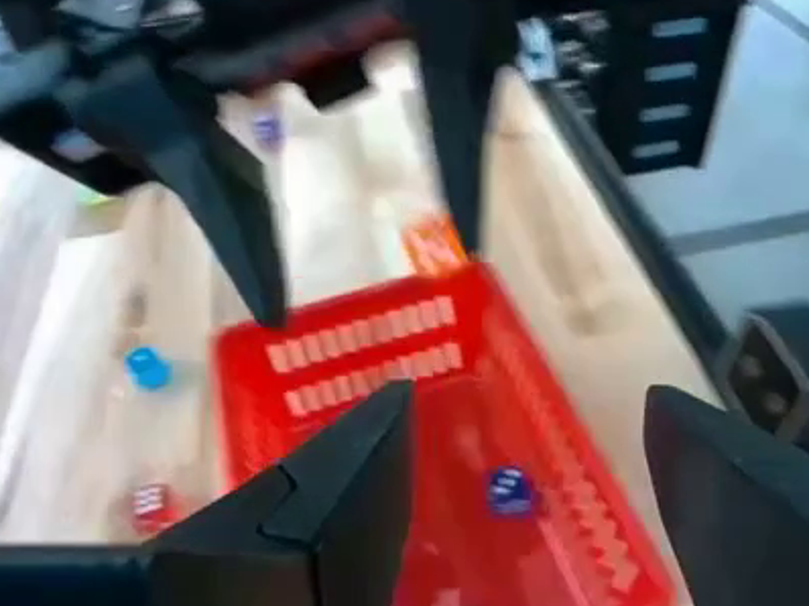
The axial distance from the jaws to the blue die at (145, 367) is 18.1 cm.
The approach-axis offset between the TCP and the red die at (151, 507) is 11.7 cm.
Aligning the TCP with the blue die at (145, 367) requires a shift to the left.
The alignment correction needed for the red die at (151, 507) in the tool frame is 13.5 cm left and 10.5 cm down.
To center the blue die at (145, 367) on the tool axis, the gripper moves 16.2 cm left and 7.5 cm down.
